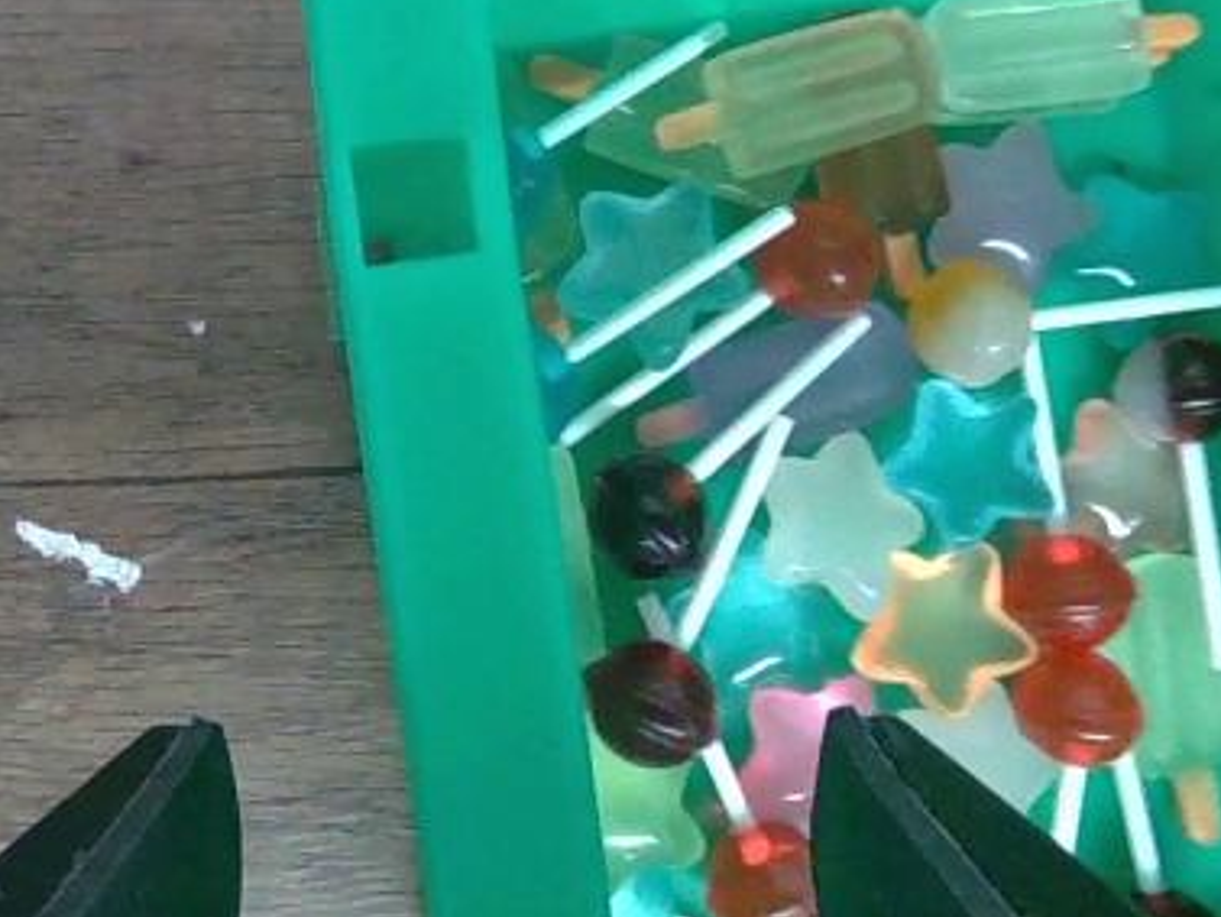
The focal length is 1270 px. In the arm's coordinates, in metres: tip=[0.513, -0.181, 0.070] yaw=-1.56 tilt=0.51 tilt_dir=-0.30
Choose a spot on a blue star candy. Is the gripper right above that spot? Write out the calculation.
Blue star candy: pixel (966, 464)
Going straight down, the gripper lands at: (529, 794)
Offset right in the image ≈ 0.061 m
Offset up in the image ≈ 0.021 m
Image right, in the arm's axes = (cos(yaw), sin(yaw)) = (cos(-1.56), sin(-1.56)) = (0.011, -1.000)
Image up, in the arm's axes = (-sin(yaw), cos(yaw)) = (1.000, 0.011)
Move = offset right × image right + offset up × image up = 0.061 × (0.011, -1.000) + 0.021 × (1.000, 0.011) = (0.022, -0.061) m
New position = tip + move = (0.513, -0.181) + (0.022, -0.061) = (0.535, -0.242) m
Length of the move = √(0.022² + (-0.061)²) = 0.065 m
Lined up (within 0.02 m)? 0.065 ≥ 0.02, so no
